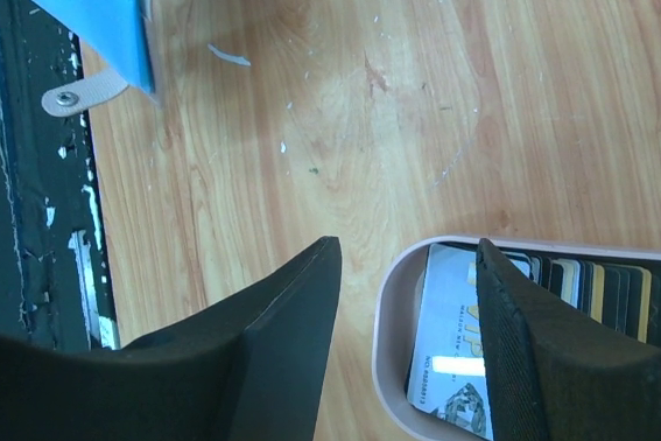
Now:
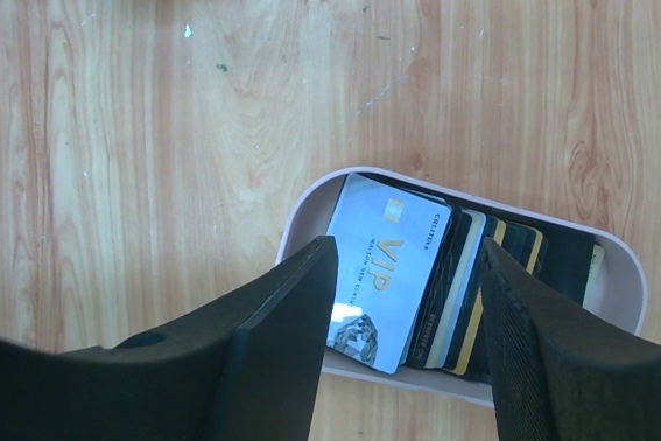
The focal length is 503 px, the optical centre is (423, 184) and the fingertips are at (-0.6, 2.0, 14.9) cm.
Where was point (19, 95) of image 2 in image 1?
[176, 228]
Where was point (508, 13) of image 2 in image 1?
[564, 49]
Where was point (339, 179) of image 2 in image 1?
[420, 251]
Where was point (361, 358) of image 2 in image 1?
[473, 429]
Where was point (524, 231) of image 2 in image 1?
[626, 272]
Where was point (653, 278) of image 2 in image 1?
out of view
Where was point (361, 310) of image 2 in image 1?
[464, 379]
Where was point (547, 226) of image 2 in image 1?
[652, 263]
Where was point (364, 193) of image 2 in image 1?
[446, 261]
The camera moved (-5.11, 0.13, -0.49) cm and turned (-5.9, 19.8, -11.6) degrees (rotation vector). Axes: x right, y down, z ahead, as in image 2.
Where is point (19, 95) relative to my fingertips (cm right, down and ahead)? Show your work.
Same point in image 1: (176, 228)
Lens distortion: small
With the camera's turn undone = (176, 228) rotated by (5.9, -19.8, 11.6) degrees = (-96, 95)
Disparity in x = -96 - 19 = -115 px
Pixels from centre = -96 - 423 = -519 px
Depth = (focal length × move right - pixels from centre × move ahead) / disparity = (503 × (-5.11) - (-519) × (-0.49)) / (-115) = (-2570.33 - 254.31) / (-115) = -2824.64 / (-115) = 24.6 cm
Right of the camera ≈ -20.0 cm
Down from the camera ≈ -4.4 cm
From the fingertips = (right, down, depth) - fingertips = (-20.0, -4.4, 24.6) - (-0.6, 2.0, 14.9) = (-19.4, -6.4, 9.7) cm
Between the fingers? no
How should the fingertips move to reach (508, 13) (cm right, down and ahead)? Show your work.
Same point in image 1: (564, 49)
Lens distortion: small
With the camera's turn undone = (564, 49) rotated by (5.9, -19.8, 11.6) degrees = (418, 13)
Disparity in x = 418 - 508 = -90 px
Pixels from centre = 418 - 423 = -5 px
Depth = (focal length × move right - pixels from centre × move ahead) / disparity = (503 × (-5.11) - (-5) × (-0.49)) / (-90) = (-2570.33 - 2.45) / (-90) = -2572.78 / (-90) = 28.6 cm
Right of the camera = (x - centre x) × depth / focal length = (508 - 423) × 28.6 / 503 = 4.8 cm
Down from the camera = (y - centre y) × depth / focal length = (13 - 184) × 28.6 / 503 = -9.7 cm
From the fingertips = (right, down, depth) - fingertips = (4.8, -9.7, 28.6) - (-0.6, 2.0, 14.9) = (5.4, -11.7, 13.7) cm
Between the fingers? no
